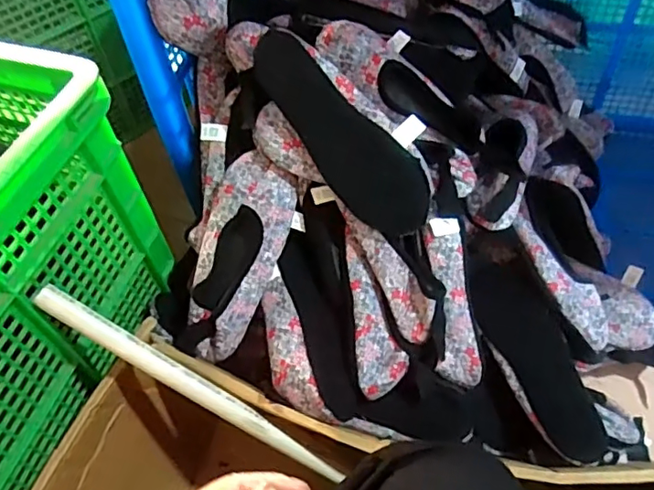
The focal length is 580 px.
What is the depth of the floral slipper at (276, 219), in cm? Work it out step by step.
Edges: (267, 161), (209, 361)
True size across the view: about 24.7 cm
Apparent size = sqrt((267 - 209)^2 + (361 - 161)^2) = 208 px
Depth = focal length * true size / apparent size = 580 * 24.7 / 208 = 68.9 cm
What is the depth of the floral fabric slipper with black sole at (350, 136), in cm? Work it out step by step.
Edges: (254, 54), (424, 224)
True size across the view: about 26.8 cm
Apparent size = sqrt((424 - 254)^2 + (224 - 54)^2) = 240 px
Depth = focal length * true size / apparent size = 580 * 26.8 / 240 = 64.8 cm
